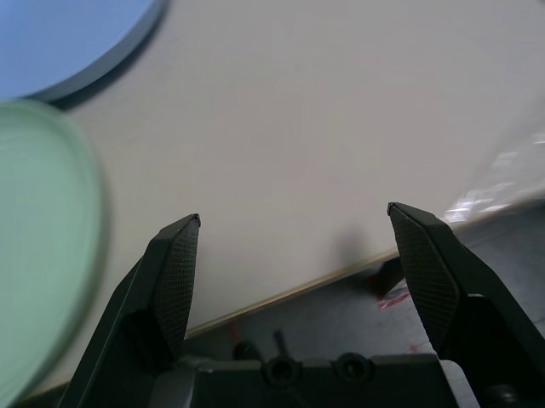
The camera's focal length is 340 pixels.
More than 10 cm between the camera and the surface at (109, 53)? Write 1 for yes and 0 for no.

1

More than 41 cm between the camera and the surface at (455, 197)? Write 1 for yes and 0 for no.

0

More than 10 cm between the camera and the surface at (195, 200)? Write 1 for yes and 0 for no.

1

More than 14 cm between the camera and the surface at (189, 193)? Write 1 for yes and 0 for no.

1

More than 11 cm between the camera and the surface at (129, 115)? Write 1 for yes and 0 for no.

1

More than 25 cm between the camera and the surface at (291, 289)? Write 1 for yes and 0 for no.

0

